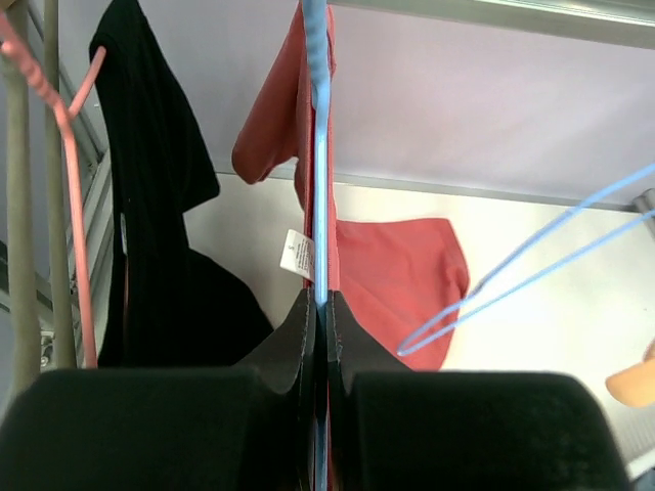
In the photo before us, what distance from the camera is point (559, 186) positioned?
2.572 feet

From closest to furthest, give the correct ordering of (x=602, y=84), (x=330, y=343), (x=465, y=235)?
(x=330, y=343) → (x=602, y=84) → (x=465, y=235)

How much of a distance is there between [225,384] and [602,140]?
2.694 feet

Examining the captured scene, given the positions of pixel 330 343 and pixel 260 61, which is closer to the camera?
pixel 330 343

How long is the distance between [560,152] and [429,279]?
339 millimetres

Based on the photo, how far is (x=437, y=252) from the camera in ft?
2.189

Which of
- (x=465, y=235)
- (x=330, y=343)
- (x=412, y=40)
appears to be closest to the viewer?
(x=330, y=343)

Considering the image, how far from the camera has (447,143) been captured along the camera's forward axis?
678 mm

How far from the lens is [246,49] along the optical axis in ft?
1.723

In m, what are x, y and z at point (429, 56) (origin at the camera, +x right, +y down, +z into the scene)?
(0.135, -0.260, 0.534)

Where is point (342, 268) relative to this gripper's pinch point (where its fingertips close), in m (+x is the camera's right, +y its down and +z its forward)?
(0.022, 0.010, 0.468)

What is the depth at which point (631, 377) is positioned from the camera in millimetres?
280

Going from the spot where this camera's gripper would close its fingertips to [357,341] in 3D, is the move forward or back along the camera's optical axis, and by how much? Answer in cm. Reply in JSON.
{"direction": "back", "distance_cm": 5.3}

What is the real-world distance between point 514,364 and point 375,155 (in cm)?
40.8

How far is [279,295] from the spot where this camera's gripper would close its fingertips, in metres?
0.458

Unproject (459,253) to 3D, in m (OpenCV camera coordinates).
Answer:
(0.216, 0.007, 0.662)

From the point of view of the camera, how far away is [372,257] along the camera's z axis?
64.6 cm

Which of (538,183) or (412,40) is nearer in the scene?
(412,40)

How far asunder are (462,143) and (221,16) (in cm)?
42.1

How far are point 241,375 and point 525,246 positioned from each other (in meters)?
0.755

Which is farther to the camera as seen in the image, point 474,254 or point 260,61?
point 474,254

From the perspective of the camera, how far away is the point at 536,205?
779 millimetres

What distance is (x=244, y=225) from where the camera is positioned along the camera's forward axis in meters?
0.648

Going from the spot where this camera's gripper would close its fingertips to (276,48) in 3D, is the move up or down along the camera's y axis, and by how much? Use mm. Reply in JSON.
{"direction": "up", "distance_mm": 284}

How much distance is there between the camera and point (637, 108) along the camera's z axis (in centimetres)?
61.5

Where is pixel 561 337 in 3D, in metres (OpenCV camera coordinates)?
(0.376, 0.142, 0.641)

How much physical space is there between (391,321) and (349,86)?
1.127 ft
